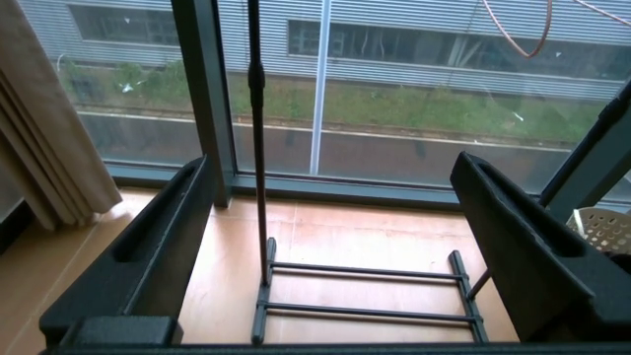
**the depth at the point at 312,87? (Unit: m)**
I'd say 1.224 metres.

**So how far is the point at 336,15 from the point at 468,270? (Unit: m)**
Close to 1.117 metres.

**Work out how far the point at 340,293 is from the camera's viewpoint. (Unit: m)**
Looks like 1.217 metres.

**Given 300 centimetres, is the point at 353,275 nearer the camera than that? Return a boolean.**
True

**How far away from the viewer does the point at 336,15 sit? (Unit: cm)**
104.9 centimetres.

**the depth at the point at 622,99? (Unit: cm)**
Somewhere near 117.6 centimetres.

